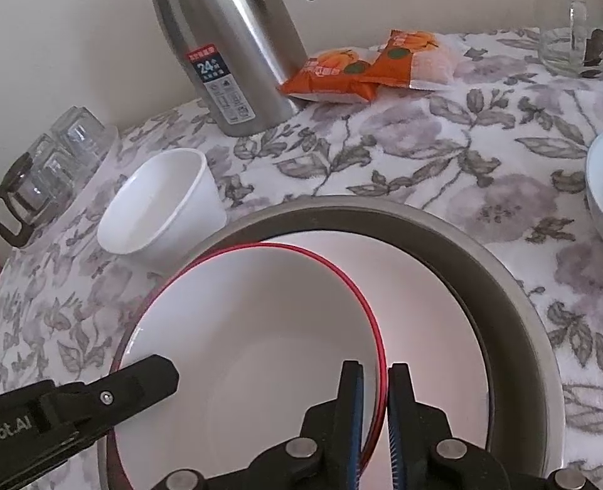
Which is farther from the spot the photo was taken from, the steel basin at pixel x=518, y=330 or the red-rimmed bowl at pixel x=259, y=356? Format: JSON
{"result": "red-rimmed bowl"}

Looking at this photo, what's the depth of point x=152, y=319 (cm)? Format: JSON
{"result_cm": 15.8}

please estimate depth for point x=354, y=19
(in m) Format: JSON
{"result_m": 0.444}

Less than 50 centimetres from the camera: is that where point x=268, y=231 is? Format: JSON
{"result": true}

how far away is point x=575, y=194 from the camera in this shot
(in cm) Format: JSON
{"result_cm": 21.3}

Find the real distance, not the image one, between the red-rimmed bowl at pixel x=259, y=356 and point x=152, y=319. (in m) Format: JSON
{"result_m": 0.051}

